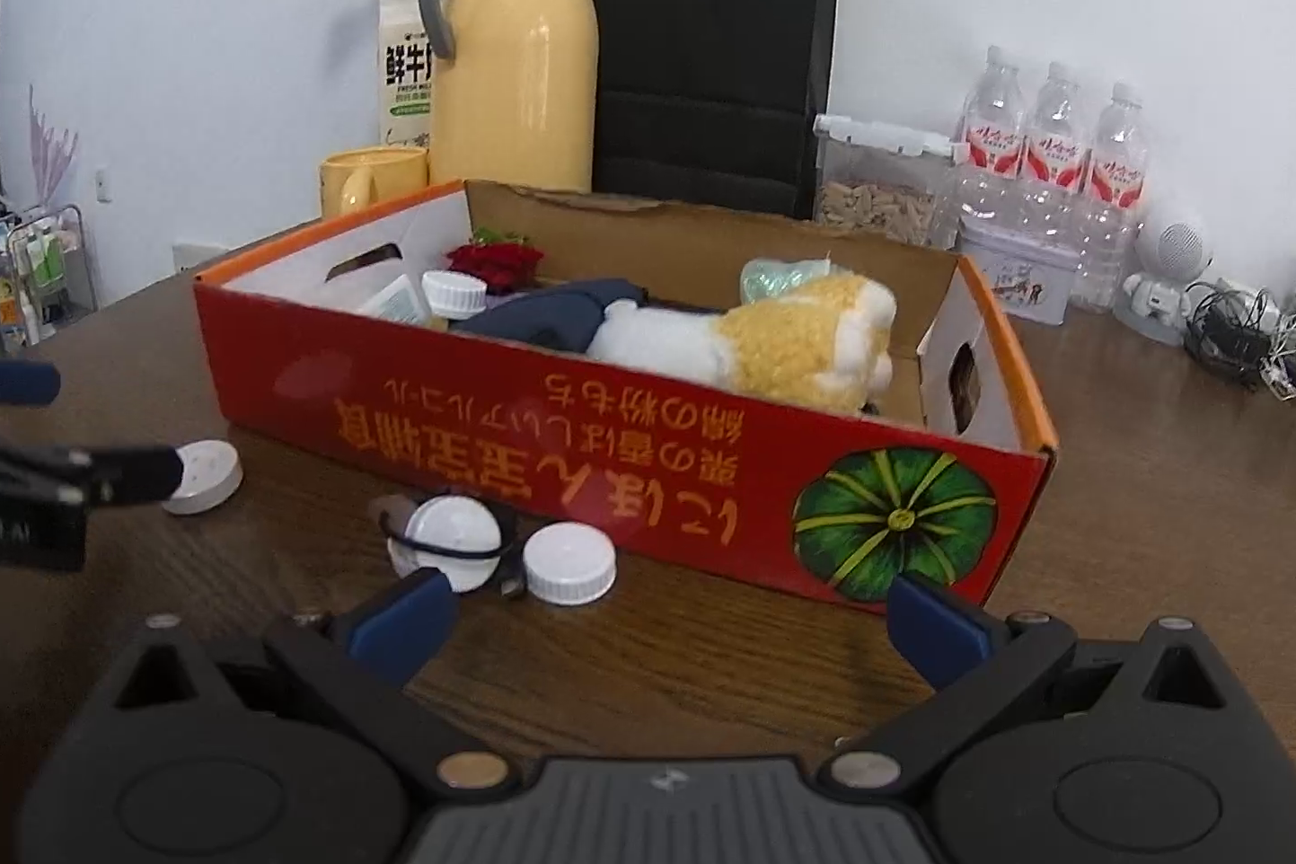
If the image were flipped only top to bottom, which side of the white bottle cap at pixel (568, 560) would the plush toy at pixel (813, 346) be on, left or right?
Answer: right
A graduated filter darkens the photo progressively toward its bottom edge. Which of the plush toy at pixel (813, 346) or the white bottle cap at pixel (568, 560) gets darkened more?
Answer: the white bottle cap
